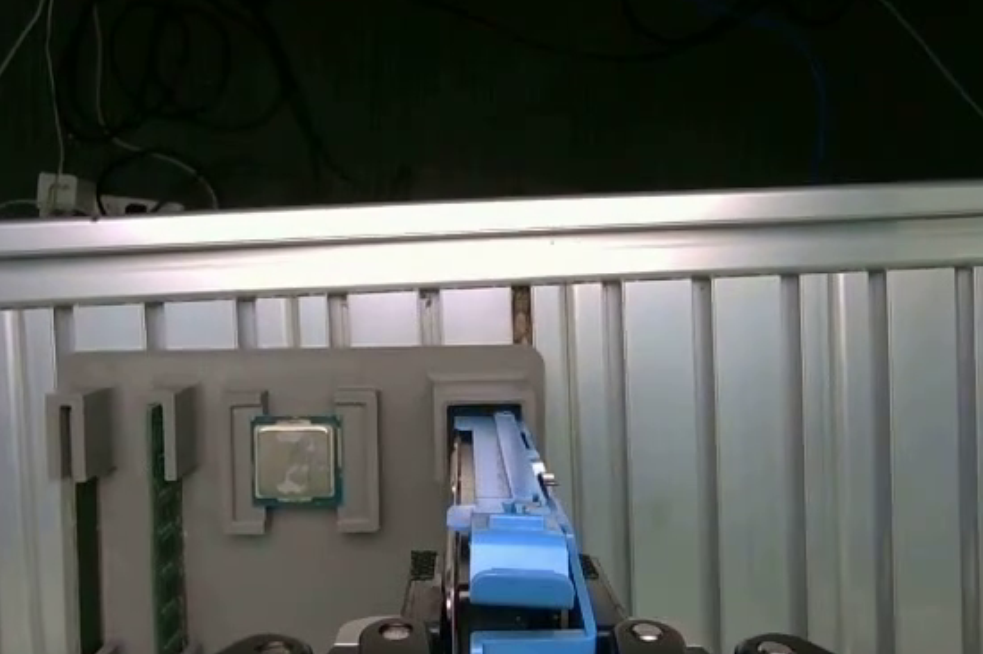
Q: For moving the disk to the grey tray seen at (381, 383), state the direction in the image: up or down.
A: Up
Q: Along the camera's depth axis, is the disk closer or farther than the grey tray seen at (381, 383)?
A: Closer
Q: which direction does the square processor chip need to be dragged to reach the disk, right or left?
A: Right
